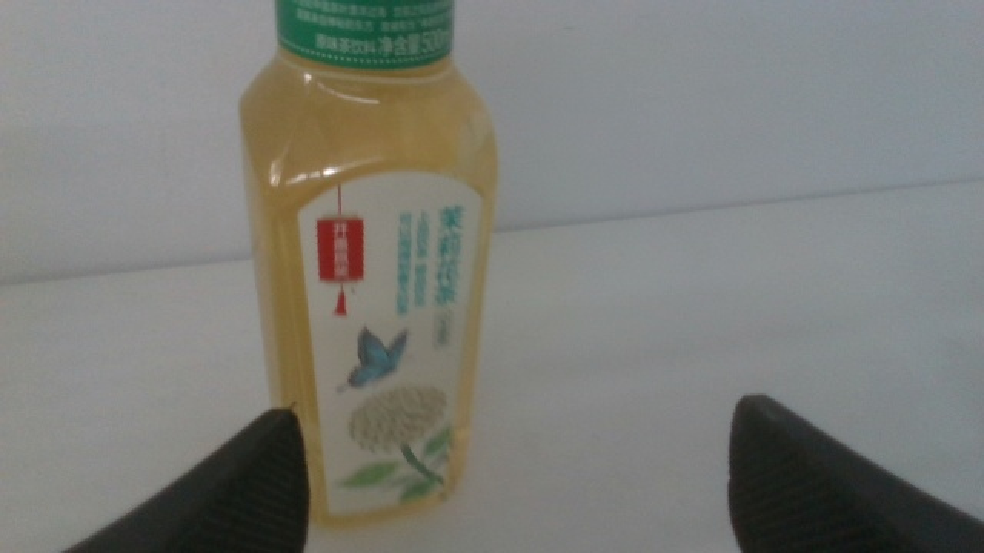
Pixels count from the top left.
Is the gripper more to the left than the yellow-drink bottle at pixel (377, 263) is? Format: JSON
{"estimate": false}
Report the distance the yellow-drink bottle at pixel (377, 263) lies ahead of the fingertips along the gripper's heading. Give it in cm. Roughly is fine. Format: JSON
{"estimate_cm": 7}
